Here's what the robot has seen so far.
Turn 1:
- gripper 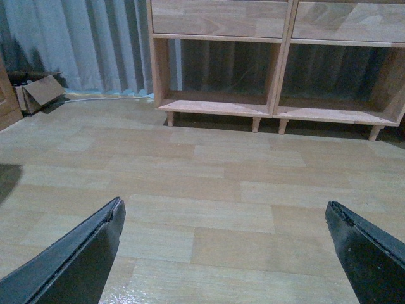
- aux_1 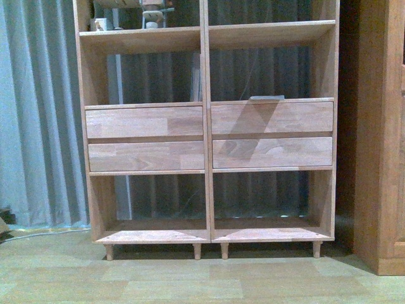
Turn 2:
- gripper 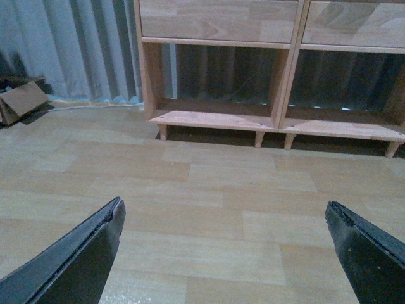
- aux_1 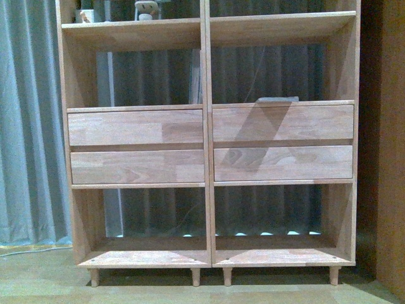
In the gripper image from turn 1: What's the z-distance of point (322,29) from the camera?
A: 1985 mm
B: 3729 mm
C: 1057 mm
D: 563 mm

C: 1057 mm

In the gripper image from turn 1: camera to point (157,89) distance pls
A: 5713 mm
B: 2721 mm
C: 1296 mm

C: 1296 mm

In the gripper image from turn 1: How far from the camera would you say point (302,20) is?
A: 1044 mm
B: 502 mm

A: 1044 mm

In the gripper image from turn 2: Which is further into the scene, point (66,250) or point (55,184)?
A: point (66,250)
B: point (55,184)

B: point (55,184)

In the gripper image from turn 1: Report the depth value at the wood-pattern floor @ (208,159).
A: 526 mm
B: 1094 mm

B: 1094 mm

